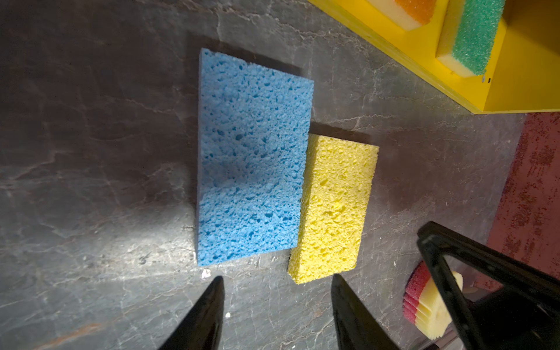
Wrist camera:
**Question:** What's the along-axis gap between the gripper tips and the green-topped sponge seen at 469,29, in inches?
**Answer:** 6.7in

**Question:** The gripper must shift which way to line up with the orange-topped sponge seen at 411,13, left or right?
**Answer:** right

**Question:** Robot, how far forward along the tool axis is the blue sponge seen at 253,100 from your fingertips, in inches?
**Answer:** 2.6in

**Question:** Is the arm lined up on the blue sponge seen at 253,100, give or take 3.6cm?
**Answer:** nope

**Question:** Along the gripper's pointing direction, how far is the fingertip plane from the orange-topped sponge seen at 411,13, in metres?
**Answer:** 0.127m

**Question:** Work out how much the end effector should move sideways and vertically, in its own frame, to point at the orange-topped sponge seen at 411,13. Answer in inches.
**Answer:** right 4.2in; up 4.9in

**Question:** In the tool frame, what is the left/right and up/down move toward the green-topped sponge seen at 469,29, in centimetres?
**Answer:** right 19.4cm; up 12.0cm

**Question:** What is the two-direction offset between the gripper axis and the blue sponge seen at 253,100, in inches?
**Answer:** left 0.5in; up 2.8in

